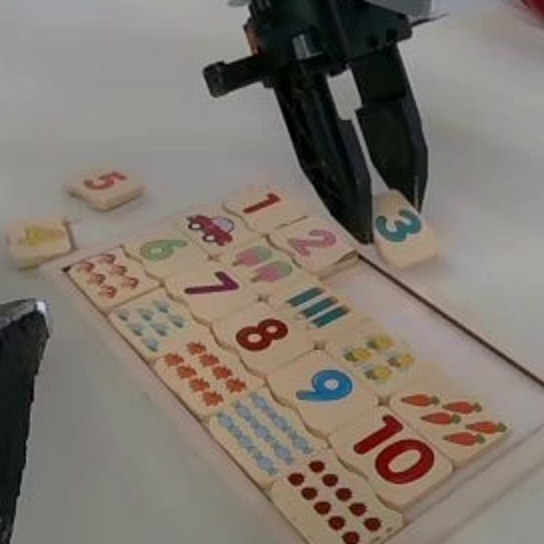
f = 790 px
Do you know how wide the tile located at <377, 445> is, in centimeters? 3 cm
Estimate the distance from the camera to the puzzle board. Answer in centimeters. 29 cm
